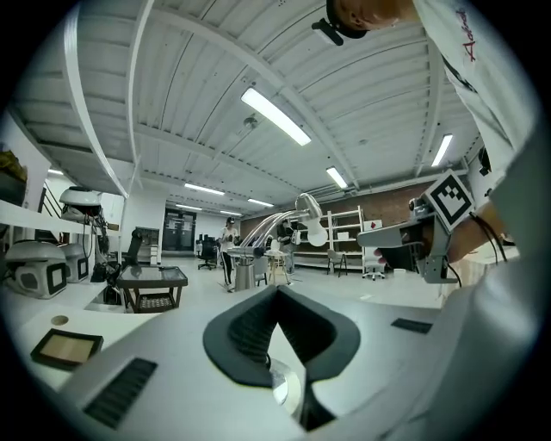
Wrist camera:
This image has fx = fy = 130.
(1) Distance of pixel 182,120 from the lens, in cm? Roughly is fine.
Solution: Measured from the camera, pixel 182,120 is 154 cm away.
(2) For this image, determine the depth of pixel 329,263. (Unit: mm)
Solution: The distance between the lens and pixel 329,263 is 3629 mm.
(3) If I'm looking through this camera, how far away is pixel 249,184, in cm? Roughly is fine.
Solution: The range from the camera to pixel 249,184 is 419 cm.
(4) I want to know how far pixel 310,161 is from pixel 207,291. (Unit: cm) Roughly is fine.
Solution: The actual distance between pixel 310,161 and pixel 207,291 is close to 362 cm.
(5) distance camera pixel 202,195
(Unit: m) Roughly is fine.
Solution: The camera sees pixel 202,195 at a depth of 4.47 m.
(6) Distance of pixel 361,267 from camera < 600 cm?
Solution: Yes
